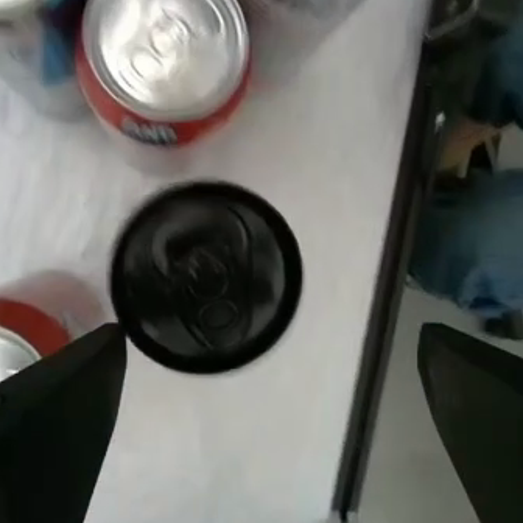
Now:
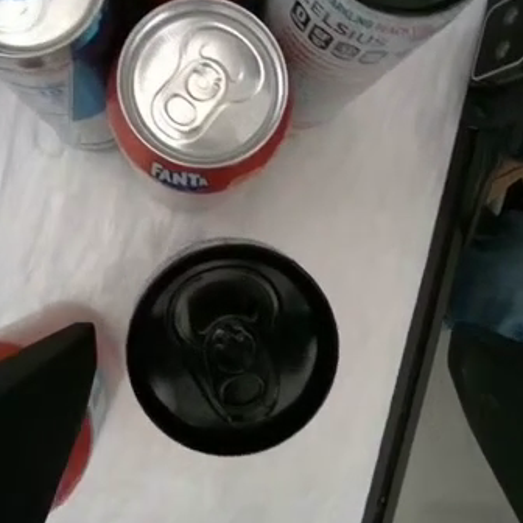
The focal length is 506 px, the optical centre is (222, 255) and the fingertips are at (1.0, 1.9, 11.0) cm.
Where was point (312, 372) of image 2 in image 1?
[282, 296]
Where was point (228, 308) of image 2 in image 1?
[201, 240]
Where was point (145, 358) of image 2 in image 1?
[127, 294]
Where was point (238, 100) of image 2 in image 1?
[201, 53]
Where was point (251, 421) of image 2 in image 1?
[228, 343]
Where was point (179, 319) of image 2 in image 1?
[156, 253]
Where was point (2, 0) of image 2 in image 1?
out of view
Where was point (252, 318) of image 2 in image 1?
[224, 249]
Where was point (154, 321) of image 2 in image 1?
[132, 256]
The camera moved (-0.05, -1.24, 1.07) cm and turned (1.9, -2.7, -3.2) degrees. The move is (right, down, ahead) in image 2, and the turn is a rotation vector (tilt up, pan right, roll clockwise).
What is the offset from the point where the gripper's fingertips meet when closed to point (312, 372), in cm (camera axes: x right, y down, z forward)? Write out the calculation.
Match in image 1: (282, 296)
Lens distortion: small
Without the rotation = (282, 296) rotated by (-1.9, 2.7, 3.2) degrees = (304, 317)
Disparity in y = 317 - 372 = -55 px
Pixels from centre = 317 - 255 = 62 px
Depth = (focal length * move down - pixels from centre * move ahead) / disparity = (506 * (-1.24) - 62 * 1.07) / (-55) = (-627.44 - 66.34) / (-55) = -693.78 / (-55) = 12.6 cm
Right of the camera = (x - centre x) * depth / focal length = (312 - 222) * 12.6 / 506 = 2.2 cm
Down from the camera = (y - centre y) * depth / focal length = (372 - 255) * 12.6 / 506 = 2.9 cm
Offset = (right, down, depth) - fingertips = (2.2, 2.9, 12.6) - (1.0, 1.9, 11.0) = (1.2, 1.0, 1.6) cm
Would closing now pinch that exact spot? maybe
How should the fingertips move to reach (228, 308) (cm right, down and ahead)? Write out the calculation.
Match in image 1: (201, 240)
Lens distortion: small
Without the rotation = (201, 240) rotated by (-1.9, 2.7, 3.2) degrees = (225, 256)
Disparity in y = 256 - 308 = -52 px
Pixels from centre = 256 - 255 = 1 px
Depth = (focal length * move down - pixels from centre * move ahead) / disparity = (506 * (-1.24) - 1 * 1.07) / (-52) = (-627.44 - 1.07) / (-52) = -628.51 / (-52) = 12.1 cm
Right of the camera = (x - centre x) * depth / focal length = (228 - 222) * 12.1 / 506 = 0.1 cm
Down from the camera = (y - centre y) * depth / focal length = (308 - 255) * 12.1 / 506 = 1.3 cm
Offset = (right, down, depth) - fingertips = (0.1, 1.3, 12.1) - (1.0, 1.9, 11.0) = (-0.9, -0.6, 1.1) cm
Would closing now pinch that exact spot? maybe
